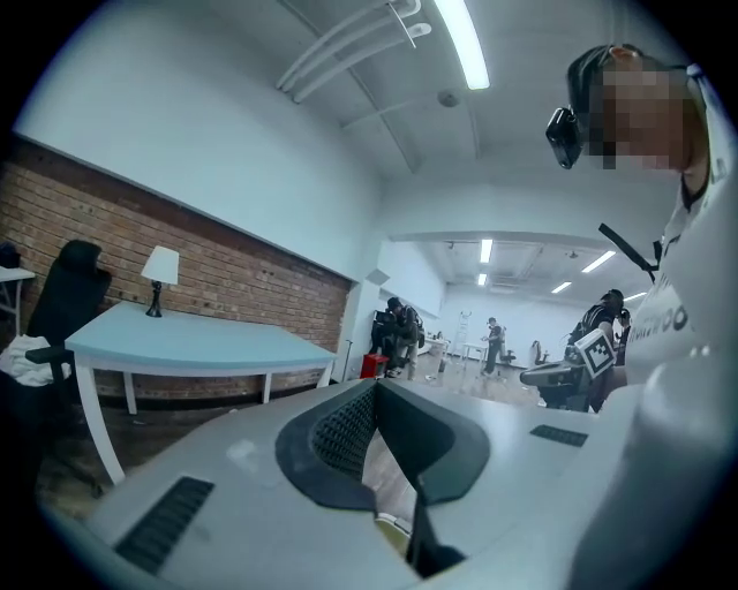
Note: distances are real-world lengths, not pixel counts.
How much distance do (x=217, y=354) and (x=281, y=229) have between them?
1077 millimetres

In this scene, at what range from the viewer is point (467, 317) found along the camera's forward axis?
19.590 feet

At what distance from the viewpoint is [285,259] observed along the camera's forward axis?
1.468 metres

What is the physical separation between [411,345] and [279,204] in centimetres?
236.7

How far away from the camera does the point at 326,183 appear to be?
1572 mm

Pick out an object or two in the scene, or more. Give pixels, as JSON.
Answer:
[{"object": "bin", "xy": [394, 530]}]

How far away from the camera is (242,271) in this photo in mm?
1163

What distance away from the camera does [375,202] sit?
2.307m

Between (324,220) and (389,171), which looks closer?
(324,220)

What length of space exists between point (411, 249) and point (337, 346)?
2.526m

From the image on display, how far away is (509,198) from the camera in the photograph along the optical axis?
149.7 cm

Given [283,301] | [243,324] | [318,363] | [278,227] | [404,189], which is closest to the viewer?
[318,363]

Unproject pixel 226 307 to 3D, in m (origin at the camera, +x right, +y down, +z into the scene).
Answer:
(-1.082, 0.093, 1.082)

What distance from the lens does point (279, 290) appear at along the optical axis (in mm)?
1456

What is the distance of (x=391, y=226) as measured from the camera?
7.365ft

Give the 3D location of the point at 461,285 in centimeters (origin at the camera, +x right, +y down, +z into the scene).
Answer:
(347.8, -36.6, 626.4)

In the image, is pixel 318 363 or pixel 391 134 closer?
pixel 318 363

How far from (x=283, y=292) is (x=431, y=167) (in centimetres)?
251.1
